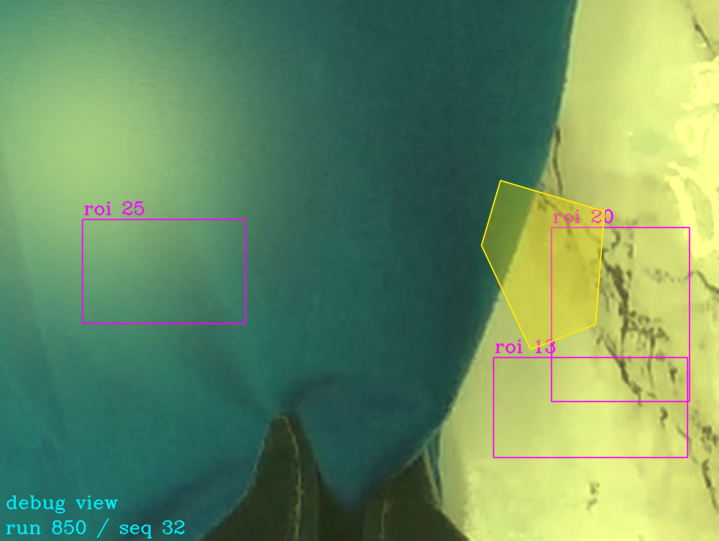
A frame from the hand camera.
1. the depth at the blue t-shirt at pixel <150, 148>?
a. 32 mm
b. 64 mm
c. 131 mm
c.
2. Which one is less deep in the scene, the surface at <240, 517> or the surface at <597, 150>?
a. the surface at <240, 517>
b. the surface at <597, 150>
a.
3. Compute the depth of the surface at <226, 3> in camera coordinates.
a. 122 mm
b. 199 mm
a.
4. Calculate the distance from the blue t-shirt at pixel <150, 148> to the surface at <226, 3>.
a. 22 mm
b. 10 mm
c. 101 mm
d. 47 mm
a.
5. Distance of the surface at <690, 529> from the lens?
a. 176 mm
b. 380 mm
a.
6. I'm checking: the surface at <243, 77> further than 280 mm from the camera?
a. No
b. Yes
a.
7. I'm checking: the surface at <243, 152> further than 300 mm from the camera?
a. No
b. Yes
a.
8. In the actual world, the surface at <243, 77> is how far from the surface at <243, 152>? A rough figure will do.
10 mm
